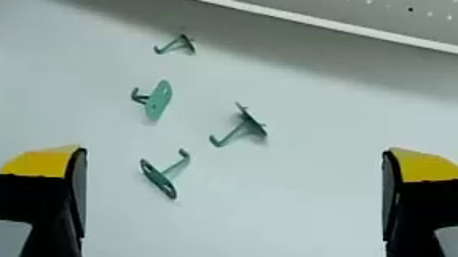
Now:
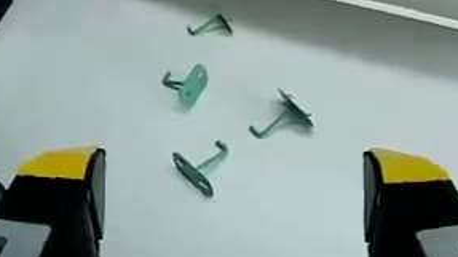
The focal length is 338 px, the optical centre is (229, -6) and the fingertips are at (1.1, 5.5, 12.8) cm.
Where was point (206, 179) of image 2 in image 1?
[171, 183]
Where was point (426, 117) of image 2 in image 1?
[377, 126]
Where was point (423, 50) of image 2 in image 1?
[375, 64]
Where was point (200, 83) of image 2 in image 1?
[165, 98]
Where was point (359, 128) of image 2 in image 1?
[313, 137]
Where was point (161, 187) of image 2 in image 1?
[129, 190]
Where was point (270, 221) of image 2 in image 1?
[229, 221]
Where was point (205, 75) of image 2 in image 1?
[169, 90]
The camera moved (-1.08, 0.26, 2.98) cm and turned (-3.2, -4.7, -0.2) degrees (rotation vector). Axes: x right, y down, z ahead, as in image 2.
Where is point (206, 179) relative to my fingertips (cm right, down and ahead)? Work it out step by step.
Match in image 1: (171, 183)
Lens distortion: too large to triangulate
Estimated depth ≈ 21.3 cm
Right of the camera ≈ -1.6 cm
Down from the camera ≈ 13.1 cm
Offset = (right, down, depth) − fingertips = (-1.6, 13.1, 21.3) − (1.1, 5.5, 12.8) = (-2.7, 7.6, 8.5) cm
If I closed now, would that point be between the fingertips? no
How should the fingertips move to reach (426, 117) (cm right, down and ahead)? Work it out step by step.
Match in image 1: (377, 126)
Lens distortion: too large to triangulate
Estimated depth ≈ 24.8 cm
Right of the camera ≈ 17.5 cm
Down from the camera ≈ 10.9 cm
Offset = (right, down, depth) − fingertips = (17.5, 10.9, 24.8) − (1.1, 5.5, 12.8) = (16.4, 5.4, 12.0) cm
If I closed now, would that point be between the fingertips? no
